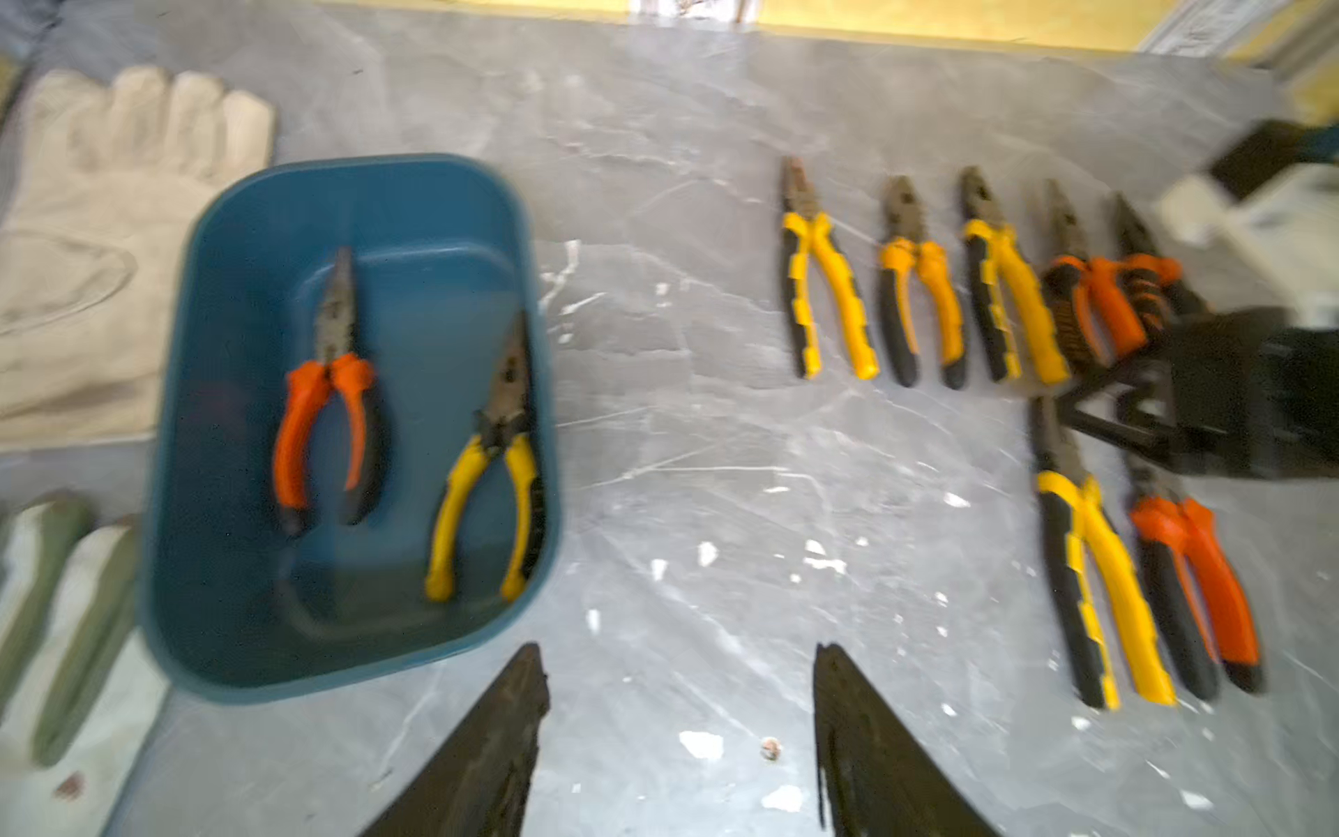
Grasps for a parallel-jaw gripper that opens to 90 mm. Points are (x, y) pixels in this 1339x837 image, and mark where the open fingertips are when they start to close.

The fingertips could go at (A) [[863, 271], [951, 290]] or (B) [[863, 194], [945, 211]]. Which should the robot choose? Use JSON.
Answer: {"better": "A", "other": "off_balance"}

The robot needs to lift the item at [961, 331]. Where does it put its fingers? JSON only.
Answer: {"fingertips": [[851, 273], [963, 293]]}

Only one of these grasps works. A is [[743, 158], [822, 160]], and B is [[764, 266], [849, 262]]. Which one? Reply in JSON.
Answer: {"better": "B", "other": "slips"}

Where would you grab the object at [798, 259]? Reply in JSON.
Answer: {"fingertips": [[759, 292], [857, 270]]}

